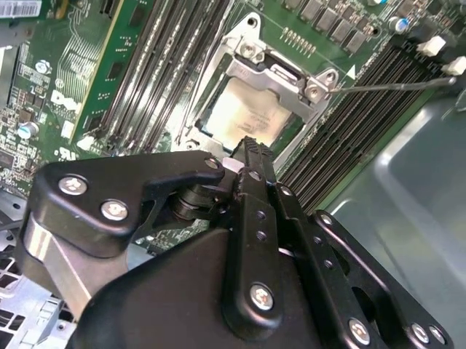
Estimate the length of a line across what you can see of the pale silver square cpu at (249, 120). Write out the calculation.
Real size: about 4.5 cm
Edges: (217, 98), (275, 138)
Size in pixels = sqrt((275 - 217)^2 + (138 - 98)^2) = 70 px
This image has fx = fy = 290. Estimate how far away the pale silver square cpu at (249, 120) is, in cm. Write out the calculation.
Distance = focal length * real size / size in pixels = 290 * 4.5 / 70 = 18.6 cm
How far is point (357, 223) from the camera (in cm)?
19.0
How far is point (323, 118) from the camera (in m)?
0.18
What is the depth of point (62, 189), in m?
0.07
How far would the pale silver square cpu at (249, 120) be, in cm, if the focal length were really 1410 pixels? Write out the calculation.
Distance = focal length * real size / size in pixels = 1410 * 4.5 / 70 = 90.6 cm
